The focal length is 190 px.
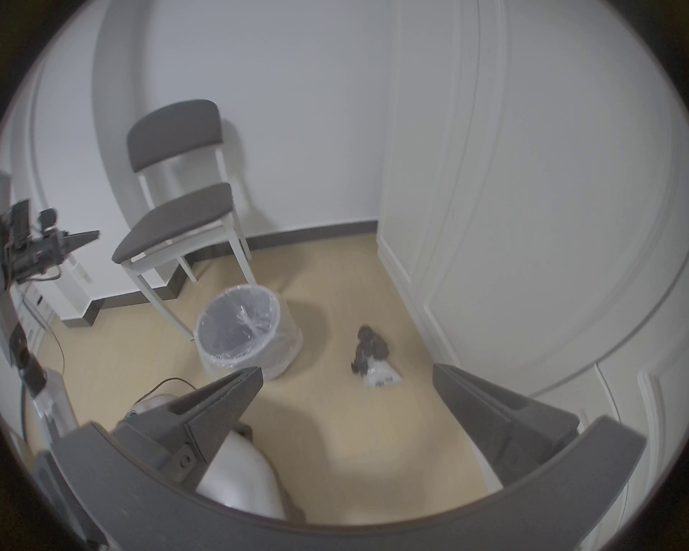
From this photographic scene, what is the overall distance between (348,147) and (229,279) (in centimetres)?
85.5

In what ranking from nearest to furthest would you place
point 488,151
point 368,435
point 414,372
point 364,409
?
point 488,151
point 368,435
point 364,409
point 414,372

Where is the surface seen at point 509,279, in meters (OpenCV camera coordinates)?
(0.284, 0.004, 0.254)

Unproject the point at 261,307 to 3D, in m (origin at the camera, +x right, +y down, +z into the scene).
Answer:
(-0.238, 0.086, 0.501)

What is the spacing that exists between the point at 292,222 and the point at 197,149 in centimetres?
57.6

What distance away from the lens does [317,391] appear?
501 millimetres

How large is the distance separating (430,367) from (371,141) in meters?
0.972

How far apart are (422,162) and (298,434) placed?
0.812 m

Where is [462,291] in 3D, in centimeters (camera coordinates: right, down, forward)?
(27.0, 3.3, 38.0)

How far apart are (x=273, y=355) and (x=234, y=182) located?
80.0 centimetres

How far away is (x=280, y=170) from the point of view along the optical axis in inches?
29.90

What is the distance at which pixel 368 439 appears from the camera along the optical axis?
1.314 ft

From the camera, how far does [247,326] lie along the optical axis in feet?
1.622

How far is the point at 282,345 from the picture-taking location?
40.3cm

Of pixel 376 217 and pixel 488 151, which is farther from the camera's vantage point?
pixel 376 217

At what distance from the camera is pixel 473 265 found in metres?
0.338

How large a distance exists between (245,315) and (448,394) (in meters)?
0.548

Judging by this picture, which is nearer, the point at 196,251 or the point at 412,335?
the point at 412,335

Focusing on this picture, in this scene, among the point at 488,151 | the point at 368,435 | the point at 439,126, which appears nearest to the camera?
the point at 488,151

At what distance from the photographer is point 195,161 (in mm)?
608

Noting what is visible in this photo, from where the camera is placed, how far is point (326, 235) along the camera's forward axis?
107.3 cm

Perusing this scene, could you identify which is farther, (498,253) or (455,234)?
(455,234)

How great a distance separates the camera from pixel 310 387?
0.509m
